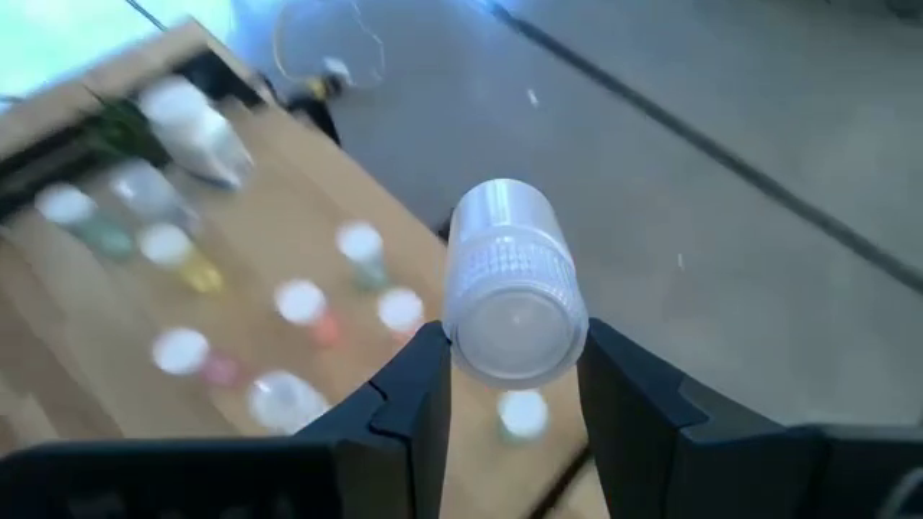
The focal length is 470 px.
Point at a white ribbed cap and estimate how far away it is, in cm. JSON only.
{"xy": [65, 206], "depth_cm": 31.5}
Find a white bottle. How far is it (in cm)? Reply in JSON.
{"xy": [196, 136], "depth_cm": 33.9}
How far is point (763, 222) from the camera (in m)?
1.598
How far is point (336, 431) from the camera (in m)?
0.059
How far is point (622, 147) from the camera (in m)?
1.726
